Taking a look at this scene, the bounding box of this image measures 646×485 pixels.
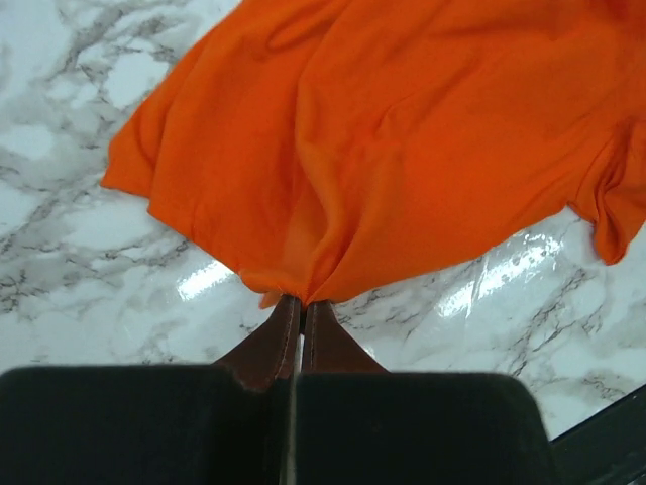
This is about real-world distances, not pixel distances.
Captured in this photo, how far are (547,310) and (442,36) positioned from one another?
25.7 cm

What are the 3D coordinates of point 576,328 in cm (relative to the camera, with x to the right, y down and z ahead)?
(22.4, 7.3, 34.8)

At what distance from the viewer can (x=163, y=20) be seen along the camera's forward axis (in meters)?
0.341

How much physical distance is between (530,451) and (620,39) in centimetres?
43.6

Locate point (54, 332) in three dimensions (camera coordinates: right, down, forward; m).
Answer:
(-0.228, 0.072, 0.328)

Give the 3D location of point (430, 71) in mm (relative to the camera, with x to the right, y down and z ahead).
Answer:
(90, -150, 336)

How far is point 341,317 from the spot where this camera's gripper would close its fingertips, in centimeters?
19.6

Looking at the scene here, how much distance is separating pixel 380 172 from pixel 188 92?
163mm

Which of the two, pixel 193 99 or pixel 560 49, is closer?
pixel 193 99

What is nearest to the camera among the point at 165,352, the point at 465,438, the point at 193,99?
the point at 465,438

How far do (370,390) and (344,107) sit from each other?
32.2 centimetres

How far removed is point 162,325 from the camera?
33.2 centimetres

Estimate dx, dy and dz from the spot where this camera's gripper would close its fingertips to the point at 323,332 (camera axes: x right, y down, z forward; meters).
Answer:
(0.006, 0.002, -0.052)

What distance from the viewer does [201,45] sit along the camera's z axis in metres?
0.321

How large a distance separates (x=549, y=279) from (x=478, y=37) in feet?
0.726

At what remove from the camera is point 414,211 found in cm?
32.2

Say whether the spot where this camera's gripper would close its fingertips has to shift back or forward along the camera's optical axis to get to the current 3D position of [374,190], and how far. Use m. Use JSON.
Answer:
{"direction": "forward", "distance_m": 0.163}

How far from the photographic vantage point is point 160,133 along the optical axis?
315 mm

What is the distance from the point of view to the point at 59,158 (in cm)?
33.3

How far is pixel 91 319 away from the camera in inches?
12.97

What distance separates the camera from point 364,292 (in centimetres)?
33.9

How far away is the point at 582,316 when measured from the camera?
349mm

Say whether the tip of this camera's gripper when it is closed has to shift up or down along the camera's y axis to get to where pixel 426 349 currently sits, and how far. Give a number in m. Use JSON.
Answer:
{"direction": "down", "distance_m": 0.069}

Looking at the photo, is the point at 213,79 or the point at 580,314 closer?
the point at 213,79

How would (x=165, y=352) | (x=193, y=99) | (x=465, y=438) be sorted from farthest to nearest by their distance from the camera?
(x=165, y=352) > (x=193, y=99) > (x=465, y=438)

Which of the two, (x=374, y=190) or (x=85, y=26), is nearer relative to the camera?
(x=374, y=190)

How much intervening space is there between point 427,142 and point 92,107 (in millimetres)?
288
